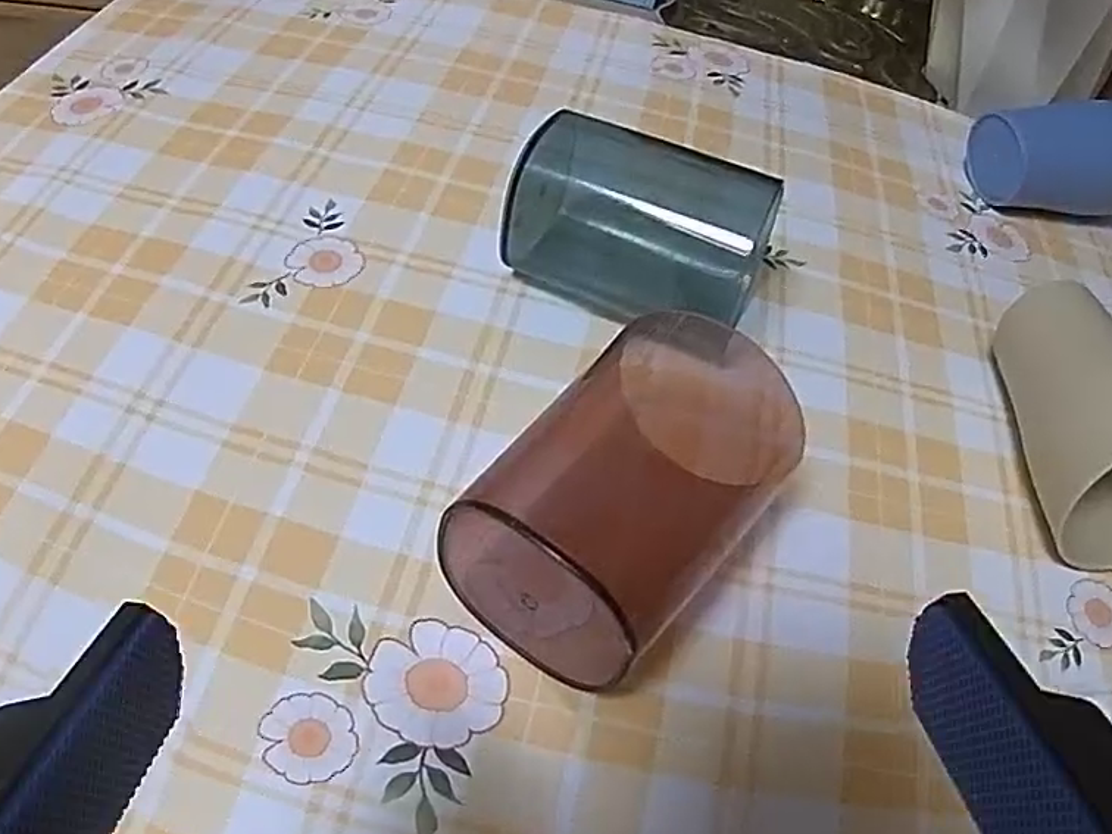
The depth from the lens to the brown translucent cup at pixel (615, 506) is 22 centimetres.
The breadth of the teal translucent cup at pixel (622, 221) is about 10 centimetres.
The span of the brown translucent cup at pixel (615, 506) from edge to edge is 6 centimetres.
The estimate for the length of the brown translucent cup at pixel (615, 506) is 11 centimetres.
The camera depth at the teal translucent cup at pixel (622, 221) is 31 centimetres.
